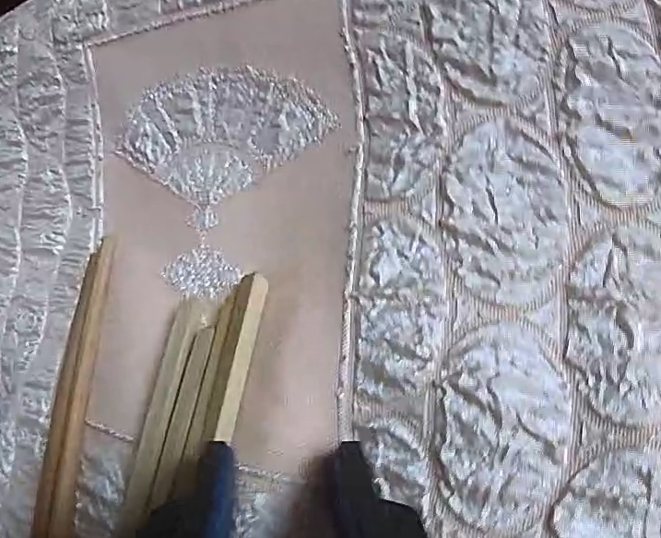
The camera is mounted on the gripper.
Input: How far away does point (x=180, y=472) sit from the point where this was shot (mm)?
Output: 132 millimeters
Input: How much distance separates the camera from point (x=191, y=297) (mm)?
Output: 157 millimeters
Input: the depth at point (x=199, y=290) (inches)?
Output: 6.2 inches
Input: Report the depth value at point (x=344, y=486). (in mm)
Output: 103 millimeters
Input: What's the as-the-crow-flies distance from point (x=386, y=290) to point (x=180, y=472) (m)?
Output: 0.069 meters
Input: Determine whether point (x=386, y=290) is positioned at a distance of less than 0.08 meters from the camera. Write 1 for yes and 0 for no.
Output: 0
